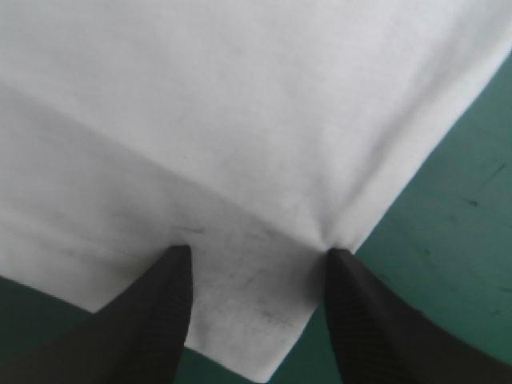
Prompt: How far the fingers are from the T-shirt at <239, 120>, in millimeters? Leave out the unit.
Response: 52

